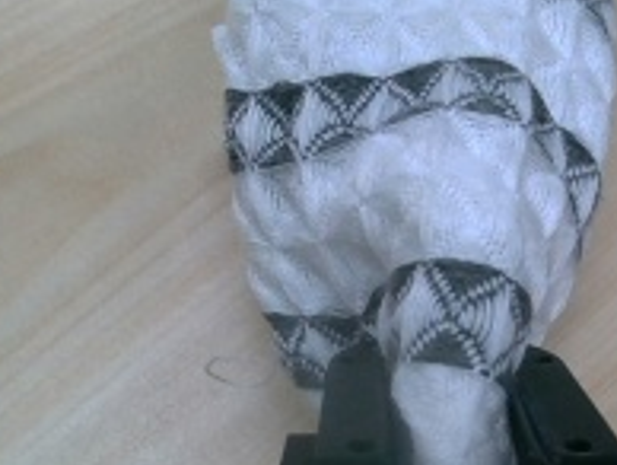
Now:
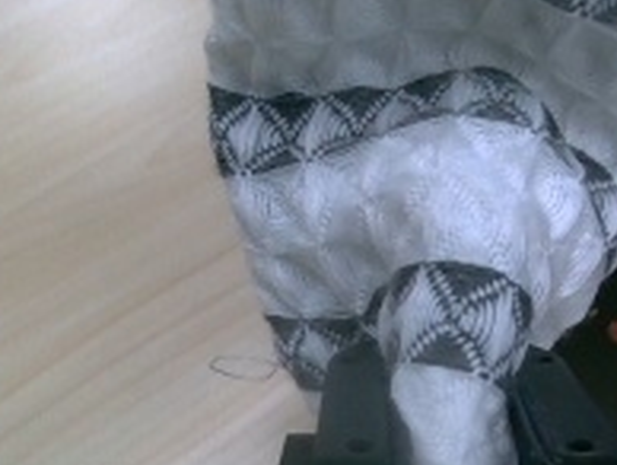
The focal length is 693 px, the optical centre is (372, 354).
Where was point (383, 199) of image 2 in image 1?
moved
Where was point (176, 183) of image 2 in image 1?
out of view
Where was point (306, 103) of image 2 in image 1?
moved
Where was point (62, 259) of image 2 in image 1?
out of view
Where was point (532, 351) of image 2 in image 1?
on the gripper
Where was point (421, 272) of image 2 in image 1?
moved
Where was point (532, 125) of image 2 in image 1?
moved
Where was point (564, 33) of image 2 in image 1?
moved
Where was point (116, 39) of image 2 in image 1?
out of view
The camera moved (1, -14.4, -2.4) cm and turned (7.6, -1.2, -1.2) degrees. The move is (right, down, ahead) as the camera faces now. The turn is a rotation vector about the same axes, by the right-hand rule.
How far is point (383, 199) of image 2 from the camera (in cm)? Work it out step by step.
Match in image 1: it moved, so can't triangulate
Depth by eye ≈ 9.4 cm
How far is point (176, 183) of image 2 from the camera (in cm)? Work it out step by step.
Match in image 1: out of view, so can't triangulate
Depth by eye ≈ 26.1 cm
